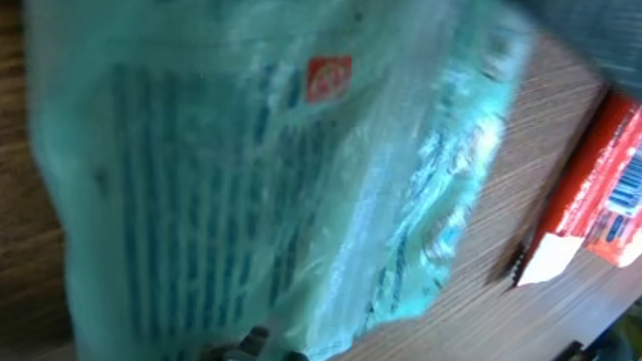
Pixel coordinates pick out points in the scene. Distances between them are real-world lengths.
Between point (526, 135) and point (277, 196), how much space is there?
107 mm

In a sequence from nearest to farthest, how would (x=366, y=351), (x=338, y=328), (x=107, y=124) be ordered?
(x=107, y=124) < (x=338, y=328) < (x=366, y=351)

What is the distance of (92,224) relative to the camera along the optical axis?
0.071 m

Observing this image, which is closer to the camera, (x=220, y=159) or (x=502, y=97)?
(x=220, y=159)

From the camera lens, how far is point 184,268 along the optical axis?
0.276 feet

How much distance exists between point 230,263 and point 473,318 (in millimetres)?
164

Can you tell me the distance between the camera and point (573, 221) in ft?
0.666

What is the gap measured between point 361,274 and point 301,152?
43 millimetres

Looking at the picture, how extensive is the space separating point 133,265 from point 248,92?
34 mm

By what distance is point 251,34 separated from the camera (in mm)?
73

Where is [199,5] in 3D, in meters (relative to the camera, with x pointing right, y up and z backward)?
(-0.016, 0.023, -0.066)

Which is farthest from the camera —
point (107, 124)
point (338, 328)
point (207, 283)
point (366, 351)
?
point (366, 351)

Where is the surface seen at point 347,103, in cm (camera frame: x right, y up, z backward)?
(0.5, 1.4, -9.3)

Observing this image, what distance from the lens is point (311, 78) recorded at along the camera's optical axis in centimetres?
8.5

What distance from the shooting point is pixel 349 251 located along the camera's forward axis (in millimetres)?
111

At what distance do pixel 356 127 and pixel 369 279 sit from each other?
0.044 meters

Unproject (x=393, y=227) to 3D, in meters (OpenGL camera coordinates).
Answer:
(0.017, -0.011, -0.121)

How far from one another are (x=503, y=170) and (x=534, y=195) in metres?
0.038

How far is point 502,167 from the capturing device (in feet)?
0.546

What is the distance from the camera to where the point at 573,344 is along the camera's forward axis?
45.9cm

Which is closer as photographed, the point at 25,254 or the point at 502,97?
the point at 25,254

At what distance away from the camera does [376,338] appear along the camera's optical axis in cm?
16.5

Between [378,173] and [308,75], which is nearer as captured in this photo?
[308,75]
